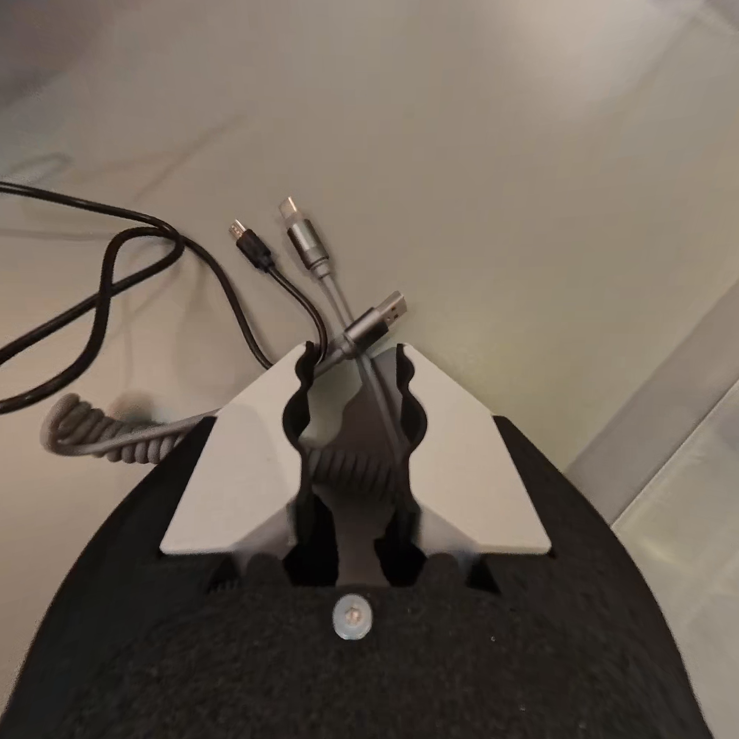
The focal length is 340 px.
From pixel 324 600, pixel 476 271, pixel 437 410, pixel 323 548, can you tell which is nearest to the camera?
pixel 324 600

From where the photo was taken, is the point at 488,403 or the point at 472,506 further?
the point at 488,403

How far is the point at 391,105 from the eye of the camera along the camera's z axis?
172 millimetres

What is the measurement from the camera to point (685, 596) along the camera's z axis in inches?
5.93

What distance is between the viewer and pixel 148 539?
61 mm

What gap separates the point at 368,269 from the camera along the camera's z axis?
0.530 ft

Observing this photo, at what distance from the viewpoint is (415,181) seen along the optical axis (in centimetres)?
16.8

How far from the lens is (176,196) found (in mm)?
159

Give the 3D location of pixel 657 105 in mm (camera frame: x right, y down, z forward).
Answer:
(145, -132, 182)

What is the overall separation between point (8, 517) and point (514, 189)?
269 millimetres

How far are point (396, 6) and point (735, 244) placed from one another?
205 millimetres

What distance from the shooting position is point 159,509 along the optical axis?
0.219 feet

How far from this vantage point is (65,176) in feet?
0.510

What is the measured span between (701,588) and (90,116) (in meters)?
0.350

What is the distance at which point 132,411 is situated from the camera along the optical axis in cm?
14.5

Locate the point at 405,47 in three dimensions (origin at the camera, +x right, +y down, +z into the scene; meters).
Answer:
(0.017, -0.159, 0.176)

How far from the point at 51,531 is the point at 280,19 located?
0.259 metres

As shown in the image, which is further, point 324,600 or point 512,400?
point 512,400

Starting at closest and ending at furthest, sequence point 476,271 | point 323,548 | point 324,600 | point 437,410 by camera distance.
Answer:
1. point 324,600
2. point 437,410
3. point 323,548
4. point 476,271

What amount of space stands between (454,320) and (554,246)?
6.1 centimetres

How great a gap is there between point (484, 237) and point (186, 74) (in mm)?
163

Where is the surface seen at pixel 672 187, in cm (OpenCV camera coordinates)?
(15.0, -8.9, 17.7)
